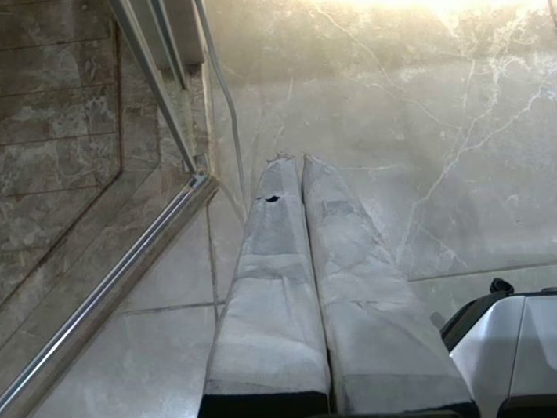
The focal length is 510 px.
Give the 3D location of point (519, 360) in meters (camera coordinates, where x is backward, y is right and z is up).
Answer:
(-0.462, 0.213, -0.134)

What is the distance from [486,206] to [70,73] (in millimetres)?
652

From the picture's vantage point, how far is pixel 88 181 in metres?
0.720

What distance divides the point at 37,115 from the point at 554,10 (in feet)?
2.714

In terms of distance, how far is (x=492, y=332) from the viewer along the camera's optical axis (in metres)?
0.467

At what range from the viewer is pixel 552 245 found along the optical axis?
0.741 m

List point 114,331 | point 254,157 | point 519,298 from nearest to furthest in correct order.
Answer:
1. point 519,298
2. point 114,331
3. point 254,157

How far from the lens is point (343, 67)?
0.794 meters

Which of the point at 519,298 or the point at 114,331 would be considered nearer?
the point at 519,298

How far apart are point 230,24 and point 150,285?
424 millimetres

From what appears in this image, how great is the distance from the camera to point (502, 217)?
0.747 meters

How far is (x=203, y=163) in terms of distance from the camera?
718mm

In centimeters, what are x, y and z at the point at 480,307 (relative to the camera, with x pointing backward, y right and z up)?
(-47.7, 18.4, -9.1)

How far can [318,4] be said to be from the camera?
0.820 metres

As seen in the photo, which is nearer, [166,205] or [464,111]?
[166,205]

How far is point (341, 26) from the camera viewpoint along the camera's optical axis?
81.1 centimetres

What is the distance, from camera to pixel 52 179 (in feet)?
2.352

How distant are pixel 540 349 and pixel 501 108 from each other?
1.437 feet

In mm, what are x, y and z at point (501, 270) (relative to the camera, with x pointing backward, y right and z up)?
(-730, 311, -87)

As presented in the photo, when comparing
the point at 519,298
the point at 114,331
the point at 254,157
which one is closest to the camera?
the point at 519,298

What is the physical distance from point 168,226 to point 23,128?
10.72 inches

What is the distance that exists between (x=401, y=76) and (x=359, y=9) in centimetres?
13.2
